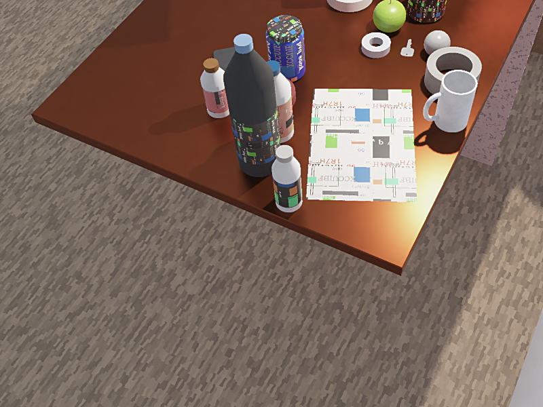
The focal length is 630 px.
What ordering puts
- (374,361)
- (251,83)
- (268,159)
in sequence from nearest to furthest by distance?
1. (251,83)
2. (268,159)
3. (374,361)

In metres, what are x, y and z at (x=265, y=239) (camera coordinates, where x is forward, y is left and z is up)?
(2.257, 0.021, -0.129)

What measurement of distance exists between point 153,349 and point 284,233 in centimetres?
60.1

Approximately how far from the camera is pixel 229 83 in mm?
1079

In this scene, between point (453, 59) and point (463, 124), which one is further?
point (453, 59)

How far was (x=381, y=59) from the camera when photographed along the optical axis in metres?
1.428

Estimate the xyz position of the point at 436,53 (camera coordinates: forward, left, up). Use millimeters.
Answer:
(1356, -352, 320)

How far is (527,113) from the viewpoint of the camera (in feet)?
8.204

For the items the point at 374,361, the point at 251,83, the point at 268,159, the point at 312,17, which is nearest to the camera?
the point at 251,83

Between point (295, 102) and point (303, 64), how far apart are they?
0.285 ft

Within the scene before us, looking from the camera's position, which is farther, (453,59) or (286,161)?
(453,59)

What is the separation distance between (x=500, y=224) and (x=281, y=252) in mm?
774

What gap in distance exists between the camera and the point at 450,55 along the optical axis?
1361 millimetres

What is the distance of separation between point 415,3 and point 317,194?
1.808ft

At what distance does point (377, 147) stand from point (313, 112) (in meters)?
0.164

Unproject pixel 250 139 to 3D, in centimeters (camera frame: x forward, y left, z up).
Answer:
(116.9, 3.9, 11.8)

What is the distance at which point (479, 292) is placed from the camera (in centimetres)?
207.8

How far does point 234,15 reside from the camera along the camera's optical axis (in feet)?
5.105

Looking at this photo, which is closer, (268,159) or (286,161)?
(286,161)

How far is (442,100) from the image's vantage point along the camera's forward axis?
48.94 inches

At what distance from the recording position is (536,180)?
91.10 inches

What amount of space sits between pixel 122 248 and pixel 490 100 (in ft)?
4.524

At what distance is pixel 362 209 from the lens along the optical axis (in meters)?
1.199
